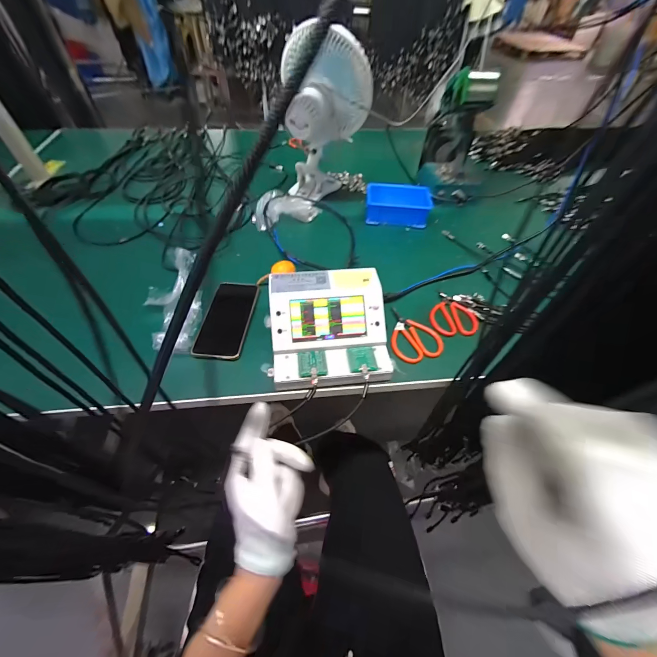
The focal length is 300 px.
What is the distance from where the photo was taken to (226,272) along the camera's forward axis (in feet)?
1.865

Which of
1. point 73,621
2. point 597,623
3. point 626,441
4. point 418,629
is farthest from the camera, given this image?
point 73,621

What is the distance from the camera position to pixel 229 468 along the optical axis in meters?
0.317

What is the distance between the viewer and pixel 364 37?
1.309 meters

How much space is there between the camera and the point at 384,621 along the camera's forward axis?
41.8 centimetres

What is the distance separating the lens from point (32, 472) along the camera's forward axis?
0.422 meters

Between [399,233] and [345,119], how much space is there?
0.916 ft

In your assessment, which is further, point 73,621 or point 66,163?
point 73,621

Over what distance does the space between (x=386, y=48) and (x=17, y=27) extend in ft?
4.192

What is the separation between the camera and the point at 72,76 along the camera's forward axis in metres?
0.946

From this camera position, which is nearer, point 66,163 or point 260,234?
point 260,234

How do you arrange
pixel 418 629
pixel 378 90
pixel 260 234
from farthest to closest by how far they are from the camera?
pixel 378 90 → pixel 260 234 → pixel 418 629

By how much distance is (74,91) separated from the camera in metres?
0.988

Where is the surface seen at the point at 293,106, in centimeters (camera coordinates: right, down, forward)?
(-7.1, -44.6, 60.0)

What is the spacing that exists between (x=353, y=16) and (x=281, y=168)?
977 mm

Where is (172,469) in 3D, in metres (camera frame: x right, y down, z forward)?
(-0.366, 0.331, 0.702)

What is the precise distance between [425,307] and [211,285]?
1.267 ft

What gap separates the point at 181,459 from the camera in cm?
71.9

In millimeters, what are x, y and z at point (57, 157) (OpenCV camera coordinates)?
(-740, -467, 816)

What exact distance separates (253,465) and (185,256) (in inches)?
15.91

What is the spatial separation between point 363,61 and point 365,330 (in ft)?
1.800

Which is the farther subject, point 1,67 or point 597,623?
point 1,67

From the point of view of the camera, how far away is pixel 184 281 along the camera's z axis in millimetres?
525
